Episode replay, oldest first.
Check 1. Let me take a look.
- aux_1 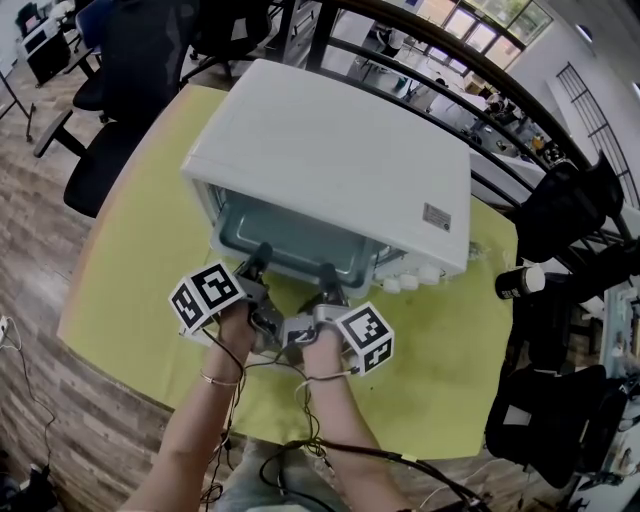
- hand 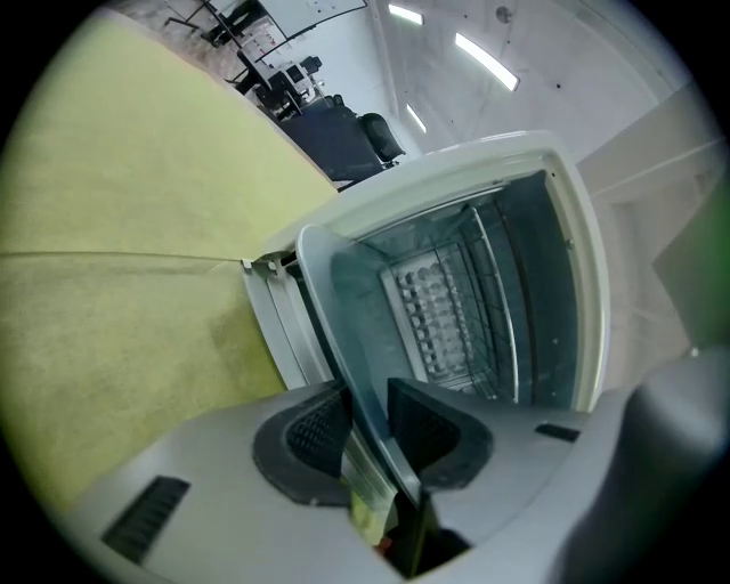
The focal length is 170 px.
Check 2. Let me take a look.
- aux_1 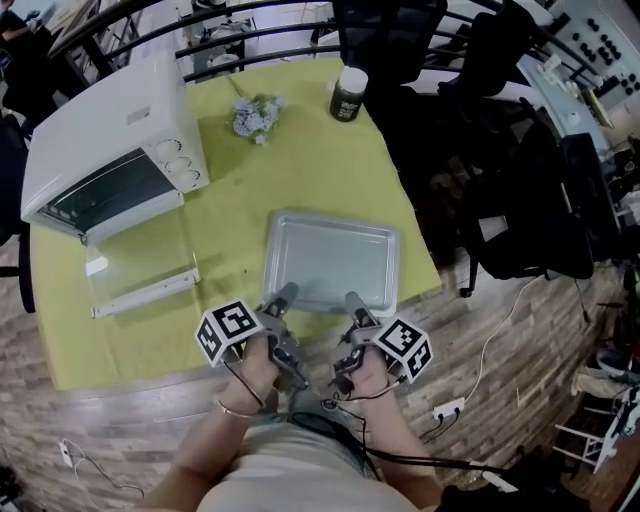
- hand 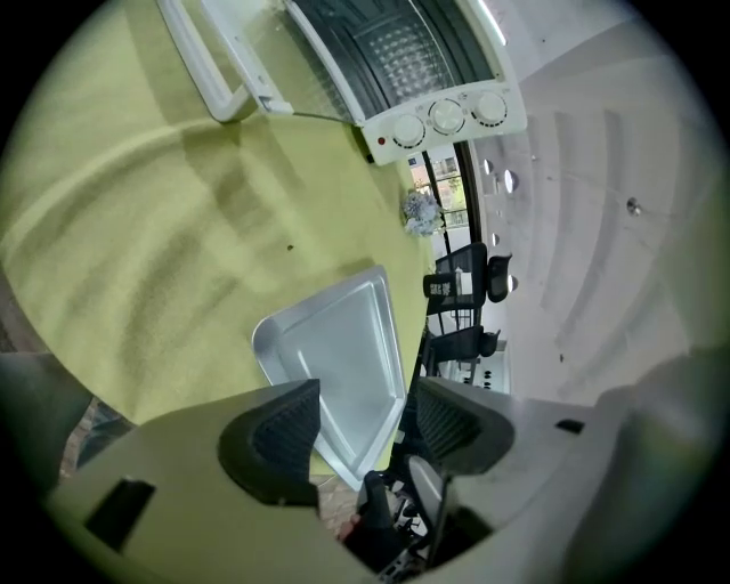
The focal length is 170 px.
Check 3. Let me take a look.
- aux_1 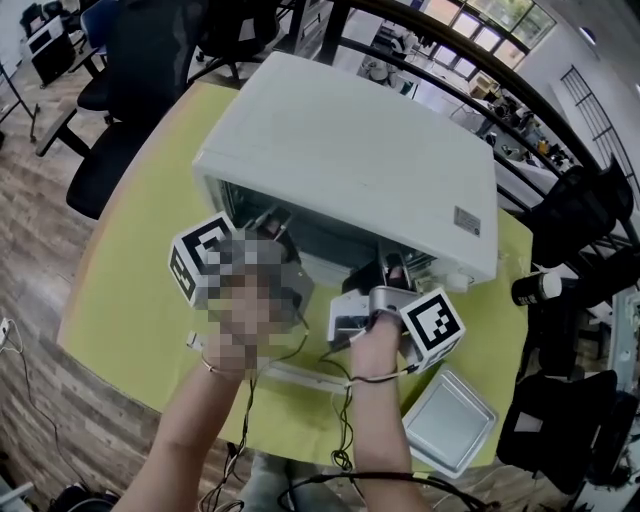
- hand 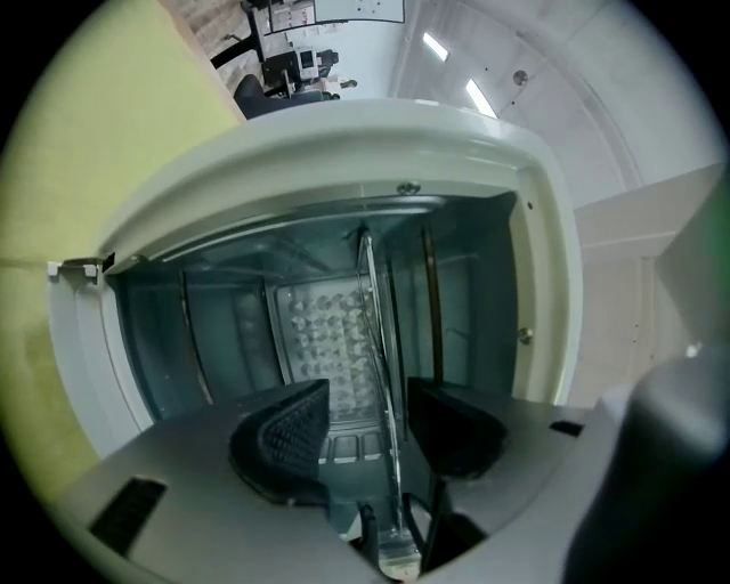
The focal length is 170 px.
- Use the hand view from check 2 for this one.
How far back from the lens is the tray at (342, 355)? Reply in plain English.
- 212 millimetres, roughly.
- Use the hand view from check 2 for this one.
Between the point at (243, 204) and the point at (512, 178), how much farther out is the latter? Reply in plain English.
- The point at (512, 178) is farther by 2444 millimetres.
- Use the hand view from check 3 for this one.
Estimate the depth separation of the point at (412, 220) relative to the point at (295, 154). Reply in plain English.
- Roughly 40 millimetres.
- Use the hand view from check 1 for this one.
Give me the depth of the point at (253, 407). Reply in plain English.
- Roughly 63 millimetres from the viewpoint.
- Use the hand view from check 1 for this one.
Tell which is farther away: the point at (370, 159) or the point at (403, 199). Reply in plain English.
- Farther: the point at (370, 159)
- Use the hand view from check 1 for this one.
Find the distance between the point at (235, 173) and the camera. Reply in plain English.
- The camera is 132 millimetres from the point at (235, 173).
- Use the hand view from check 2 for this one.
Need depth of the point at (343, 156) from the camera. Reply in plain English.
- Maybe 222 millimetres.
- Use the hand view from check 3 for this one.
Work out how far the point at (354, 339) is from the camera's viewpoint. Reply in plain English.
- Looks like 300 millimetres.
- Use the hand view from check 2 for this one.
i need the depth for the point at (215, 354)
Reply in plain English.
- The camera is 94 millimetres from the point at (215, 354).
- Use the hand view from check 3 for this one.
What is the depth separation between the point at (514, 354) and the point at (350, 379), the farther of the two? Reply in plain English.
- About 242 millimetres.
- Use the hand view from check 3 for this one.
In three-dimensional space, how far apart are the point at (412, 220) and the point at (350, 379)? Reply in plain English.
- It's about 301 millimetres.
